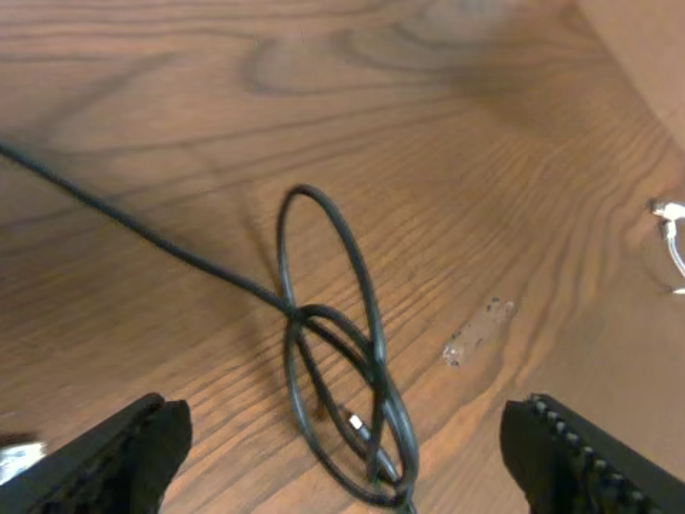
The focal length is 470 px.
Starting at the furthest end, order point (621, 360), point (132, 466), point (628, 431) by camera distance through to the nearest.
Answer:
point (621, 360)
point (628, 431)
point (132, 466)

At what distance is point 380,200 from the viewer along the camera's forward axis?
12.28 inches

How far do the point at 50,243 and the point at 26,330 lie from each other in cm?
4.0

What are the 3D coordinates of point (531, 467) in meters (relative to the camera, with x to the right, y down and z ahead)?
(0.038, 0.042, 0.092)

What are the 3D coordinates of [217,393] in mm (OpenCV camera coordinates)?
(-58, 63, 215)

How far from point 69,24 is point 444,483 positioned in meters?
0.323

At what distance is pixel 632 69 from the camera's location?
61.4 cm

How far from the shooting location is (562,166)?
44.7 centimetres

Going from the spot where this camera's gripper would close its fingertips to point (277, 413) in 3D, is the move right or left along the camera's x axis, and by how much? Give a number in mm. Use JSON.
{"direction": "left", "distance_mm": 32}

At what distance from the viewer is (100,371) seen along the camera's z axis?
7.72 inches

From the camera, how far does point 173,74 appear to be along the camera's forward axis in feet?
0.888

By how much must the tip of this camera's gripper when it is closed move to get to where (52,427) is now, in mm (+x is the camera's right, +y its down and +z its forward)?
(-114, 33, 86)

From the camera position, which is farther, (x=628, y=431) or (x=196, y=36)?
(x=628, y=431)

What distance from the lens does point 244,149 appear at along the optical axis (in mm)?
275

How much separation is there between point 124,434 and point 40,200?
0.176m

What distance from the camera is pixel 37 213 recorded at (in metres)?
0.208

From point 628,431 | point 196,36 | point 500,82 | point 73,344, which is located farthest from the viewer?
point 500,82

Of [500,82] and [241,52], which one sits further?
[500,82]

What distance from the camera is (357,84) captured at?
34.6cm

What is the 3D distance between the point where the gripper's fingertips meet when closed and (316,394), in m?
0.149

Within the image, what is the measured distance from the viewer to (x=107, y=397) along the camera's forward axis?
0.194 metres

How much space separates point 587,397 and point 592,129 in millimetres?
317

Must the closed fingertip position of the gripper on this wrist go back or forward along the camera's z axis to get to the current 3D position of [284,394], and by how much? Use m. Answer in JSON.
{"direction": "forward", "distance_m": 0.135}

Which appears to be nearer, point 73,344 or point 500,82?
point 73,344

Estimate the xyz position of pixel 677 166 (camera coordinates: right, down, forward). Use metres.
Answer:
(0.431, -0.117, 0.586)

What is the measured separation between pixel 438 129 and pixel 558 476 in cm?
32.8

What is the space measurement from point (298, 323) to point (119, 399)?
87 mm
